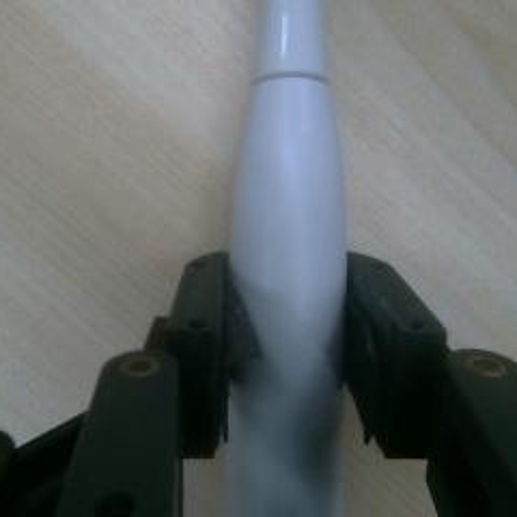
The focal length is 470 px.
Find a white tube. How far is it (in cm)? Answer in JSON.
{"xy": [291, 182], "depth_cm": 8.3}
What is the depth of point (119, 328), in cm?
11.9
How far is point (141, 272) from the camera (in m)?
0.119
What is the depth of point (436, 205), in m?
0.118
